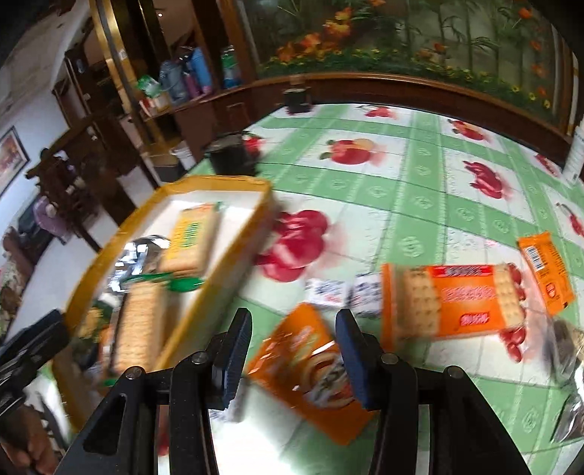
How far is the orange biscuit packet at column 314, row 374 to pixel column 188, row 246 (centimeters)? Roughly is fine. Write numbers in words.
sixteen centimetres
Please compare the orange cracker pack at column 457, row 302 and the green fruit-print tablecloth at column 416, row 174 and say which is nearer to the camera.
the orange cracker pack
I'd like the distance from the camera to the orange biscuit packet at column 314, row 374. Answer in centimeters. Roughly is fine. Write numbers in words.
thirteen centimetres
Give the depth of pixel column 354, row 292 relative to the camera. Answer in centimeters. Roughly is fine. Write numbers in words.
sixteen centimetres
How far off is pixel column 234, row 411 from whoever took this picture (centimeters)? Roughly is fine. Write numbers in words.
twelve centimetres
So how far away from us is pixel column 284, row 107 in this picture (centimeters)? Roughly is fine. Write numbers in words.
fifty-four centimetres
